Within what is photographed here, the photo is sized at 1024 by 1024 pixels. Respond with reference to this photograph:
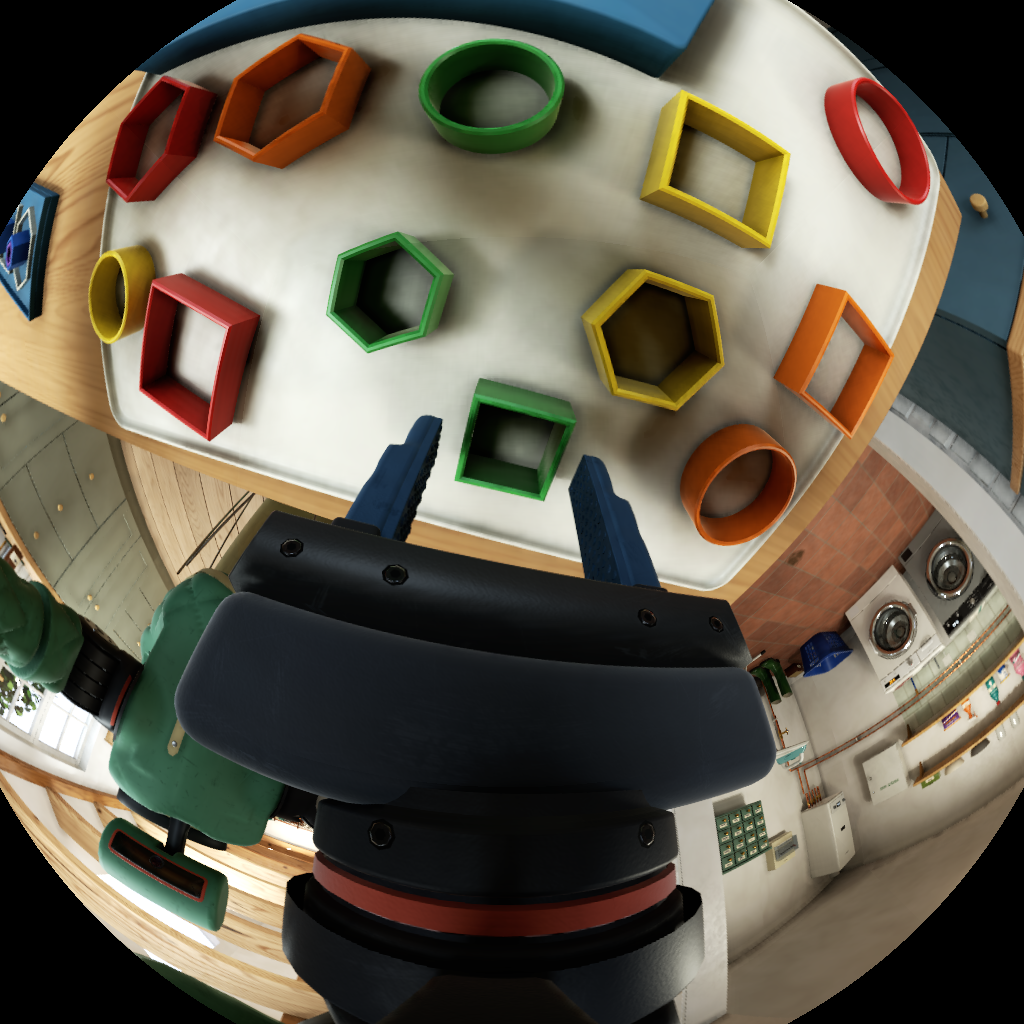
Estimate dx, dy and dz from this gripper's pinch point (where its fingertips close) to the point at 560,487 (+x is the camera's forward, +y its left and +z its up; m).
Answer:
(0.050, -0.029, -0.011)

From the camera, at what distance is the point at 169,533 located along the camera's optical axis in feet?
4.778

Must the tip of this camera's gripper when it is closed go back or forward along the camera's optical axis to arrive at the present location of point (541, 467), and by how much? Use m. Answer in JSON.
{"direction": "forward", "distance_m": 0.032}

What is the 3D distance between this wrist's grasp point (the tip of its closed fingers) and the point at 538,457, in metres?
0.041

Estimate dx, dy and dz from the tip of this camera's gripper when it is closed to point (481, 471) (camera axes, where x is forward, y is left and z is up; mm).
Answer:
(24, 14, -4)

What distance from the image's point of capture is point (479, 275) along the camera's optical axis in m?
0.130

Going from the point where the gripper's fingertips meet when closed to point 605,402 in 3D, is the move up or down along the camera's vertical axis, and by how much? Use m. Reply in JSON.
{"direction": "up", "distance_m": 0.031}

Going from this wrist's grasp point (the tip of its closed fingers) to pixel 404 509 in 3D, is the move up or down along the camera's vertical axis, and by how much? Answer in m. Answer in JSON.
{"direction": "down", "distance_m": 0.024}

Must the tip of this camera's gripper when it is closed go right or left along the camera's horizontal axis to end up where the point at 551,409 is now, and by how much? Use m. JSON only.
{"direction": "right", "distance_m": 0.019}

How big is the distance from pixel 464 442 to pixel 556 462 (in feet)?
0.142

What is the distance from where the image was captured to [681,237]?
0.367 ft

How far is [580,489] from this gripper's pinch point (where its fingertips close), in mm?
34

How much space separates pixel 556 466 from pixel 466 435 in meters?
0.044

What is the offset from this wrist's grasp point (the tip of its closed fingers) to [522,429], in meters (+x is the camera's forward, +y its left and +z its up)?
(0.027, -0.007, 0.018)

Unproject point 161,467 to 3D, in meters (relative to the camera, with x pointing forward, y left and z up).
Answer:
(1.161, 1.826, 0.232)

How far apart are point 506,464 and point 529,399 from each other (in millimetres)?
44

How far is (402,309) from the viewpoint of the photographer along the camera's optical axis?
0.455 feet

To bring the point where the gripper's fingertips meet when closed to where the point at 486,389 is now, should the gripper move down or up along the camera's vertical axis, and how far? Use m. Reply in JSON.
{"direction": "up", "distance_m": 0.029}

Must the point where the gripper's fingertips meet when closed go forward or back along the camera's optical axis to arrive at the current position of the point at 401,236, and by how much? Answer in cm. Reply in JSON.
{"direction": "back", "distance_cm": 5.2}

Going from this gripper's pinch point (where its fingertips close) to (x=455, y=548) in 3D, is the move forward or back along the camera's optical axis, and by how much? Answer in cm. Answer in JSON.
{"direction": "forward", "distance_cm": 8.9}
